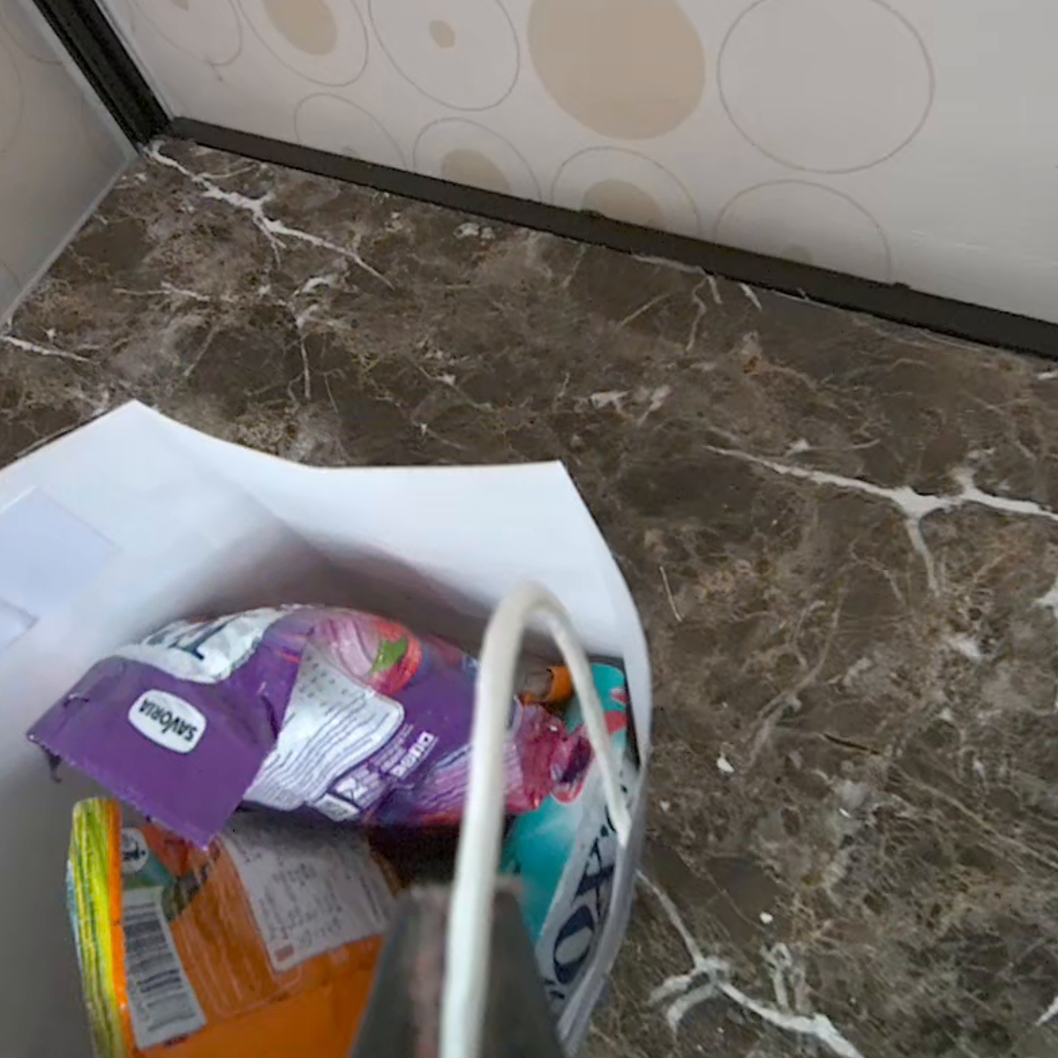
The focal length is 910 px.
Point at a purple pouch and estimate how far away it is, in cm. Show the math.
Location: (302, 708)
Endpoints: (244, 613), (261, 807)
Size in the image = √((261 − 244)² + (807 − 613)²) = 195 px
Actual size ≈ 4.8 cm
Distance from the camera = focal length × actual size ÷ size in the image = 910 × 4.8 ÷ 195 = 22.4 cm
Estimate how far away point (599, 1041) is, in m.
0.361
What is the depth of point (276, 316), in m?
0.604
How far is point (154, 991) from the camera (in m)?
0.213
